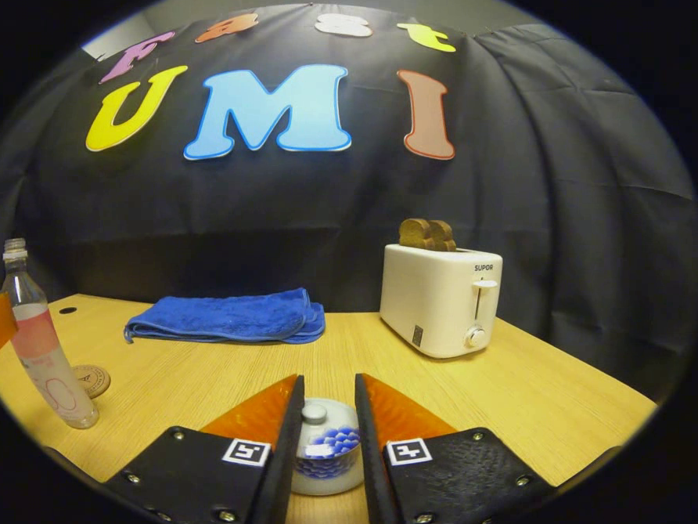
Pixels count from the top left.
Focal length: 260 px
Question: Is the distance from the camera to the point at (137,278) smaller than the distance from the camera to the point at (509,183)?
(A) Yes
(B) No
Answer: (A) Yes

Question: Which is at less depth: the point at (313,370) or the point at (454,214)?
(A) the point at (454,214)
(B) the point at (313,370)
Answer: (B) the point at (313,370)

Question: Roughly how far is the point at (338,200) from the point at (233,377) in the actual scene?
(A) 21.0 centimeters
(B) 38.9 centimeters
Answer: (B) 38.9 centimeters

Question: Do you think the point at (233,377) or the point at (338,200) is closer to the camera?
(A) the point at (233,377)
(B) the point at (338,200)
Answer: (A) the point at (233,377)

Question: I'd like the distance from the camera to the point at (287,116).
(A) 66.4 centimeters
(B) 42.4 centimeters
(C) 27.1 centimeters
Answer: (B) 42.4 centimeters

